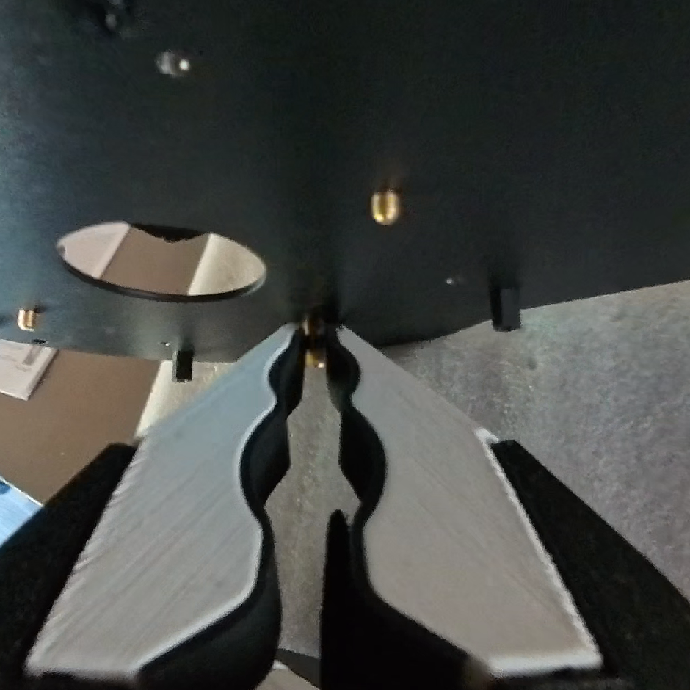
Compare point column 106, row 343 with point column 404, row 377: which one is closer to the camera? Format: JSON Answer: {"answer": "point column 404, row 377"}
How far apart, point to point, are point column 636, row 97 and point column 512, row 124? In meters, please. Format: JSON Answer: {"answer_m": 0.014}
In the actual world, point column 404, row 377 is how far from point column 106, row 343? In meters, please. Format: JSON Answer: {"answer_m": 0.102}
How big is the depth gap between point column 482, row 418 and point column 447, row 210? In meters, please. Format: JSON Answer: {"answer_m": 0.046}
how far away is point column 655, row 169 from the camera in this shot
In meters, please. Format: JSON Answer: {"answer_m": 0.087}
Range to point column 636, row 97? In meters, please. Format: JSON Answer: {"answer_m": 0.072}
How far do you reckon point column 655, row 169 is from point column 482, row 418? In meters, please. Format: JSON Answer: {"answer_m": 0.071}
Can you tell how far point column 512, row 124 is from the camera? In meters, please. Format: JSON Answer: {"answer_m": 0.076}
